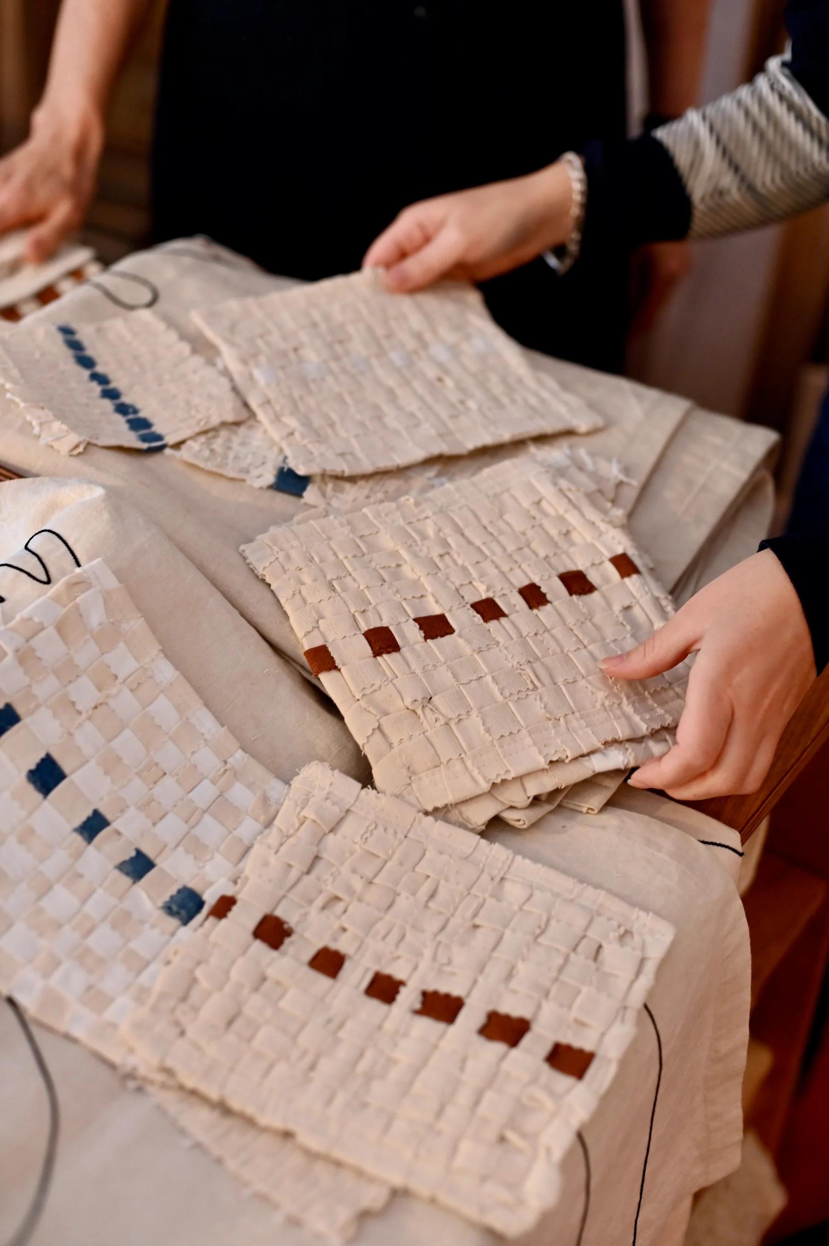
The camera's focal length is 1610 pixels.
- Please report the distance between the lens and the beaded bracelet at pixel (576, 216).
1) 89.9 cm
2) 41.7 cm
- 1)
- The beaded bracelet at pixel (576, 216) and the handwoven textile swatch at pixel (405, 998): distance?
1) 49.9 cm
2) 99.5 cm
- 1)
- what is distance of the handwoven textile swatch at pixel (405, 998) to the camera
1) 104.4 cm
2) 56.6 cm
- 2)
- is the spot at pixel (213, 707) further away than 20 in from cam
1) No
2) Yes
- 2)
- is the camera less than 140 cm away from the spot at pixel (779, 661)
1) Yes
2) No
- 1)
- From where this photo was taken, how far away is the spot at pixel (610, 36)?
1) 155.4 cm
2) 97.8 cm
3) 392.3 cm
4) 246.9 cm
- 2)
